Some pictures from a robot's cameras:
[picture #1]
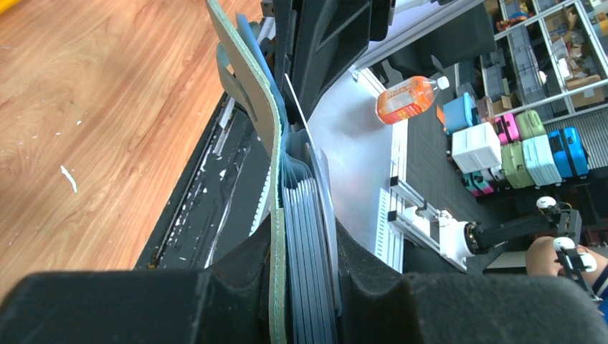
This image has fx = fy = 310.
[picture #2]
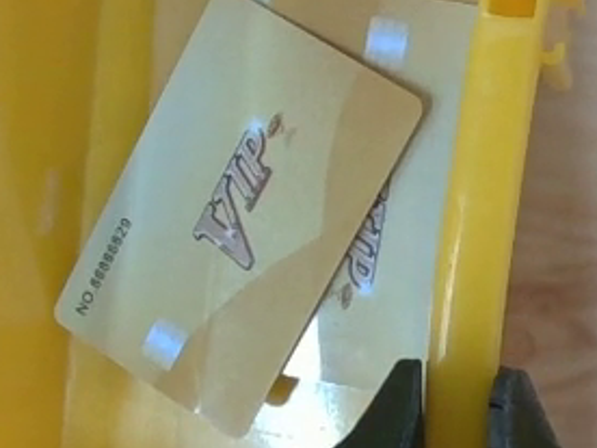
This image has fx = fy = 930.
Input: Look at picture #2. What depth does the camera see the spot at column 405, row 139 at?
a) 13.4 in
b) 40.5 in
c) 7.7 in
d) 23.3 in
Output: c
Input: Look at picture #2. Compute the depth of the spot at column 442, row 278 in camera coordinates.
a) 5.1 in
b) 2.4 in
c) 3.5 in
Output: a
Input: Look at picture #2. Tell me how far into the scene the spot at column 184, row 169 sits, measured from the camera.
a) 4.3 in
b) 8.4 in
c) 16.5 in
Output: b
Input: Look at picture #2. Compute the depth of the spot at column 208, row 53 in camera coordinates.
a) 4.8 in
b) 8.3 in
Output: b
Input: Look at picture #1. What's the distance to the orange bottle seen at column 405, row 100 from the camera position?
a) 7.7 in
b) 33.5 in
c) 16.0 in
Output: b
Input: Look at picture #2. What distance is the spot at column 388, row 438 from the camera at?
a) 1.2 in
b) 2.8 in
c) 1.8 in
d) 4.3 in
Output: d
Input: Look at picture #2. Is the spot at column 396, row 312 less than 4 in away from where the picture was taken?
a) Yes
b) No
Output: b
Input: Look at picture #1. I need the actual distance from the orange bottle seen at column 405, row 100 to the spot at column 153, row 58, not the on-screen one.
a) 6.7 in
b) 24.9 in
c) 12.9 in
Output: b
